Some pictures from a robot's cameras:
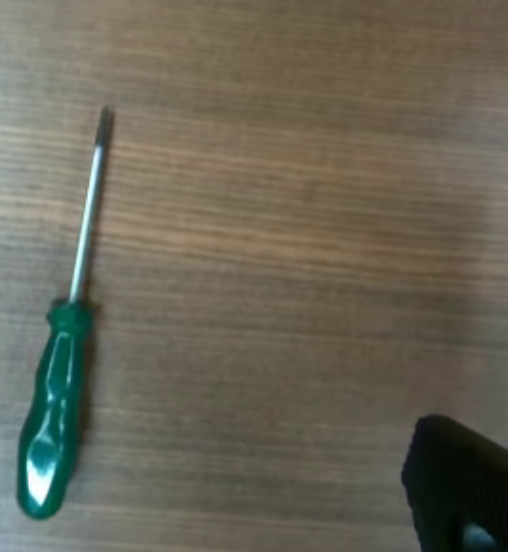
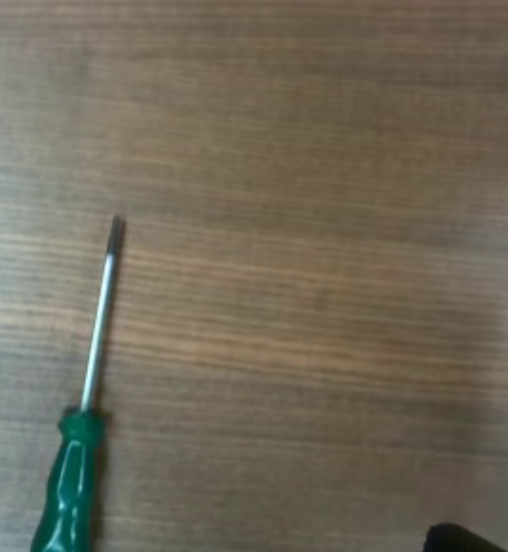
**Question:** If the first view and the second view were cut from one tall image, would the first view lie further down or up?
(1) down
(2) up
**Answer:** (1)

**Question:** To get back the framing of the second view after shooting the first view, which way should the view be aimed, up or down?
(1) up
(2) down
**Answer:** (1)

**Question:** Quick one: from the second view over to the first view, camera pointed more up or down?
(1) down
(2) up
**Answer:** (1)

